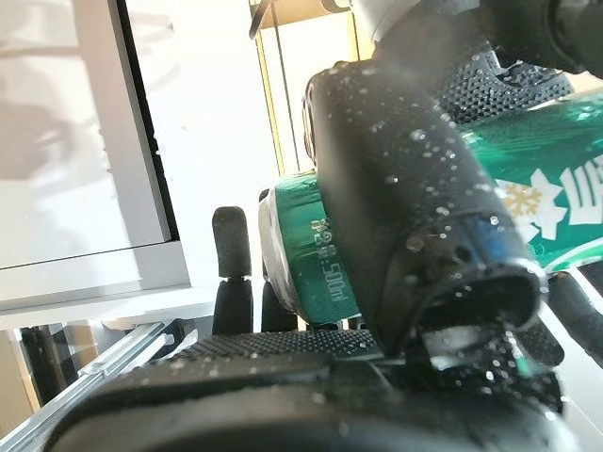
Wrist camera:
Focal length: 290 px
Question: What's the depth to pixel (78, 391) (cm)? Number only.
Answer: 30.6

